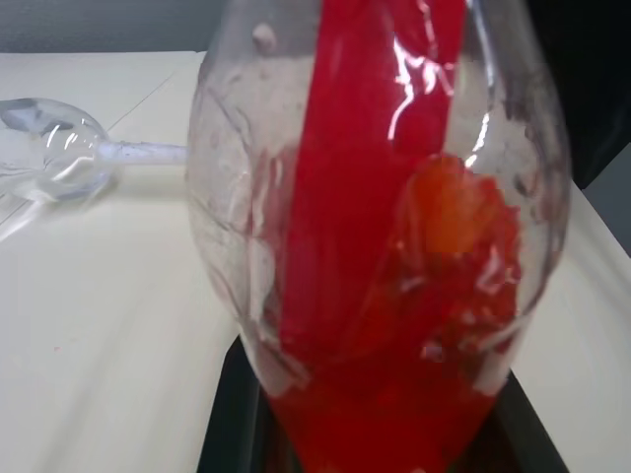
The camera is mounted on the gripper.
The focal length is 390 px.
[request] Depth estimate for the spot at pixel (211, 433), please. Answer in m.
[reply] approximately 0.062 metres
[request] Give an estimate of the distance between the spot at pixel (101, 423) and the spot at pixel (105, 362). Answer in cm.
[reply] approximately 2.9 centimetres
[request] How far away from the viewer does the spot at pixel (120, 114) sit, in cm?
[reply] approximately 36.8 centimetres
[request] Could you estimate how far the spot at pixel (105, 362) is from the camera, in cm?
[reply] approximately 17.8 centimetres
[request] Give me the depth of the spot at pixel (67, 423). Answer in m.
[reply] approximately 0.157 metres
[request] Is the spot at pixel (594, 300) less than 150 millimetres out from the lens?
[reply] no
